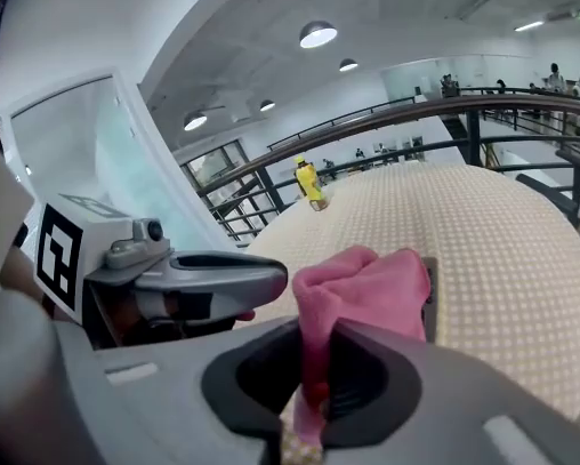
From the camera, how far is the spot at pixel column 219, row 120? Measure in feet. Reply in plain English. -> The distance between the lens and the spot at pixel column 219, row 120 is 14.9 feet.
Hey, which is nearer the camera, the yellow bottle or the spot at pixel column 186, row 157? Reply in plain English. -> Of the yellow bottle and the spot at pixel column 186, row 157, nearest the camera position is the yellow bottle.
